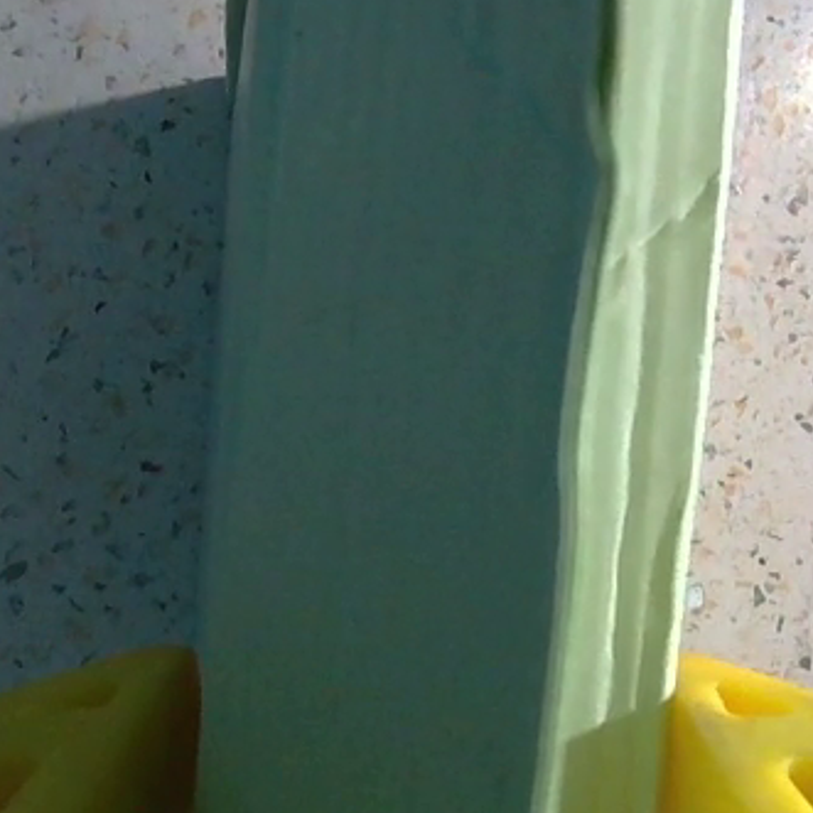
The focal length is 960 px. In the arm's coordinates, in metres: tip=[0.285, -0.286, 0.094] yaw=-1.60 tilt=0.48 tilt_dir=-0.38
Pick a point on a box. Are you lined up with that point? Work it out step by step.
Box: pixel (401, 381)
Going straight down, the gripper lands at: (413, 703)
Offset right in the image ≈ -0.004 m
Offset up in the image ≈ 0.033 m
Image right, in the arm's axes = (cos(yaw), sin(yaw)) = (cos(-1.60), sin(-1.60)) = (-0.029, -1.000)
Image up, in the arm's axes = (-sin(yaw), cos(yaw)) = (1.000, -0.029)
Move = offset right · image right + offset up · image up = -0.004 · (-0.029, -1.000) + 0.033 · (1.000, -0.029) = (0.033, 0.003) m
Goal = tip + move = (0.285, -0.286) + (0.033, 0.003) = (0.318, -0.283) m
Distance to move = √(0.033² + 0.003²) = 0.033 m
Lined up (within 0.02 m)? 0.033 ≥ 0.02, so no
